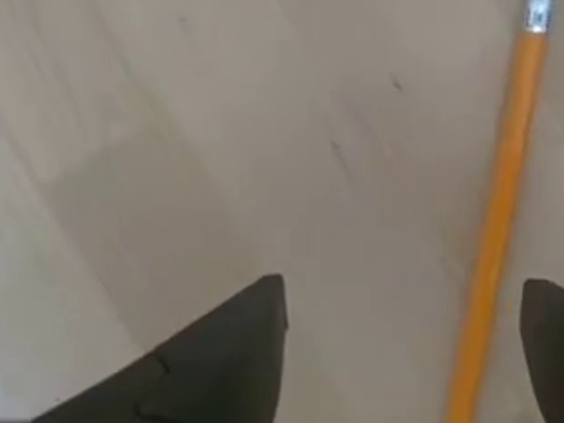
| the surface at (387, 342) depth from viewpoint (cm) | 17 |
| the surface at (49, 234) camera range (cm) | 19 |
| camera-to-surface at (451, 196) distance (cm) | 16 |
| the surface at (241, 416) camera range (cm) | 8 |
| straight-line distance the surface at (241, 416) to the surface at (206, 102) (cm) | 11 |
